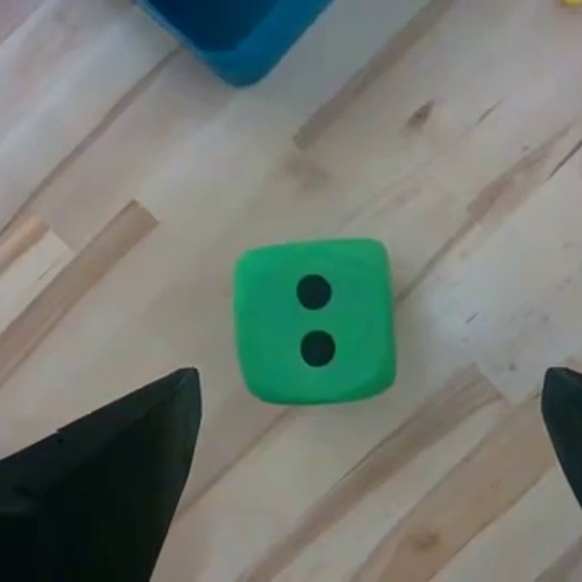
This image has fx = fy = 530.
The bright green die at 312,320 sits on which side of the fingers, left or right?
left
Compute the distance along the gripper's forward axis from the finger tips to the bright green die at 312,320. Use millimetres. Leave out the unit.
136
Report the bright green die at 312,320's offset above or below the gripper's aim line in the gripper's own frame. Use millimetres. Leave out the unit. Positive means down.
42
